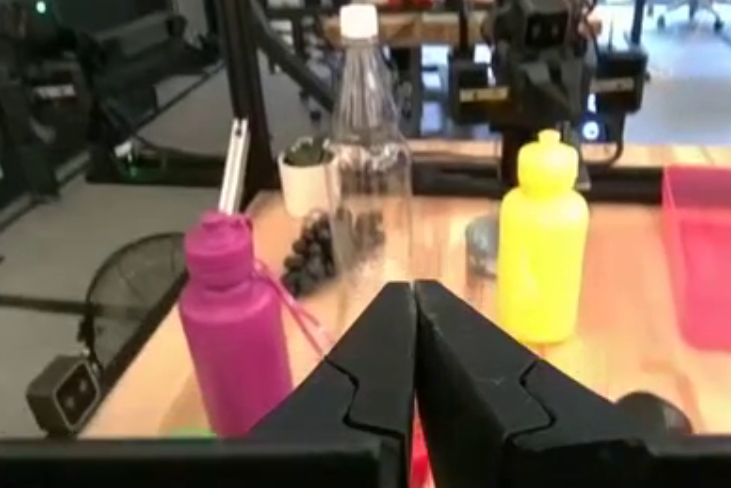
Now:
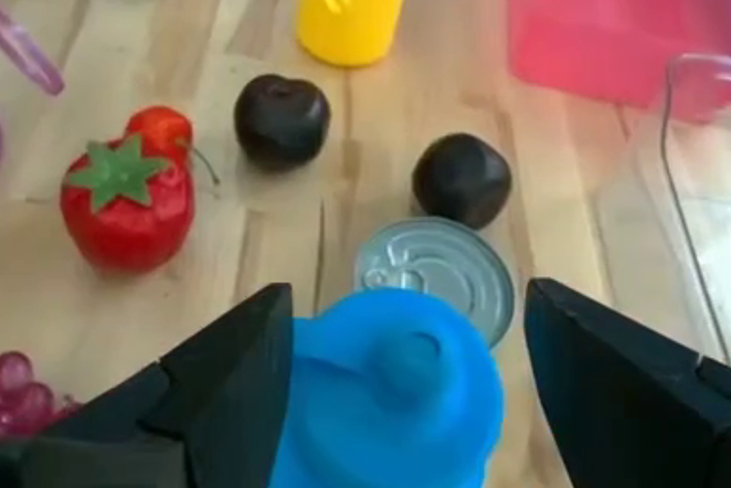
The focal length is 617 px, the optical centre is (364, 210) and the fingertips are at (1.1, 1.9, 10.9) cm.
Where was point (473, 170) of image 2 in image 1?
[654, 419]
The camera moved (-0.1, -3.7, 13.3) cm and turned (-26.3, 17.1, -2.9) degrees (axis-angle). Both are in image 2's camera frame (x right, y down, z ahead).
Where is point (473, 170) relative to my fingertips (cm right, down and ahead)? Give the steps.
Same point in image 1: (654, 419)
Lens distortion: too large to triangulate
Depth ≈ 34.1 cm
Right of the camera = (x - centre x) × depth / focal length = (473 - 364) × 34.1 / 617 = 6.0 cm
Down from the camera = (y - centre y) × depth / focal length = (170 - 210) × 34.1 / 617 = -2.2 cm
From the fingertips = (right, down, depth) - fingertips = (6.0, -2.2, 34.1) - (1.1, 1.9, 10.9) = (4.9, -4.1, 23.2) cm
Between the fingers? no
